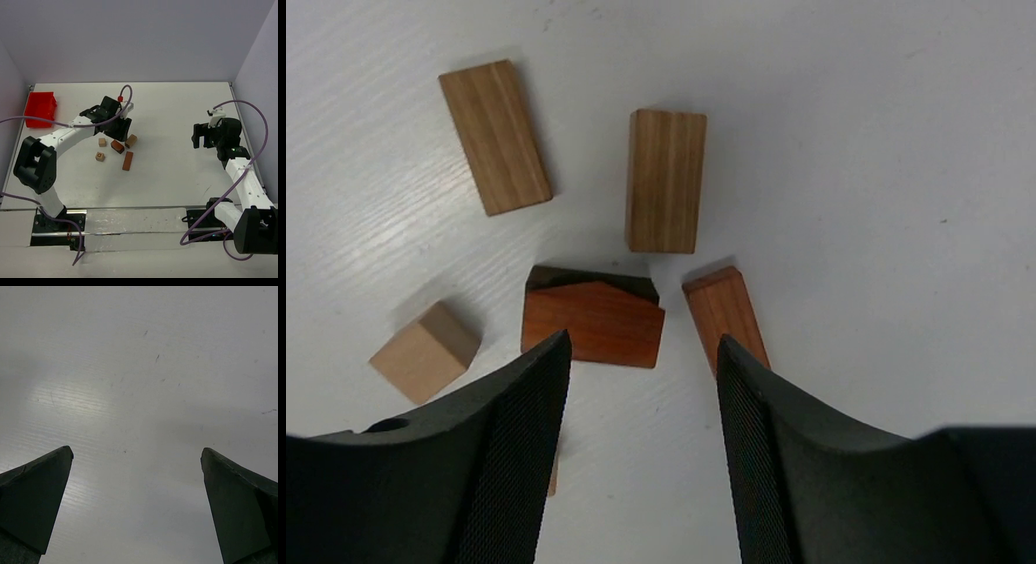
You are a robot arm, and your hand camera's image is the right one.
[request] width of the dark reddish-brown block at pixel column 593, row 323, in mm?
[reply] Roughly 43 millimetres.
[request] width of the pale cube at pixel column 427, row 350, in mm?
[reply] Roughly 42 millimetres.
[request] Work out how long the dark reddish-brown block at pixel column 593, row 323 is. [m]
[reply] It comes to about 0.060 metres.
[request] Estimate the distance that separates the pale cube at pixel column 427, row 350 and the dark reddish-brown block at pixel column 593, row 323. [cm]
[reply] I get 7.4 centimetres.
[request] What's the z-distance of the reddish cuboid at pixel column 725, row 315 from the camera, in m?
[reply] Approximately 0.233 metres.
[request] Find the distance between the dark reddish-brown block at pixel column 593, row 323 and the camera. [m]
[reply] It's roughly 0.202 metres from the lens.
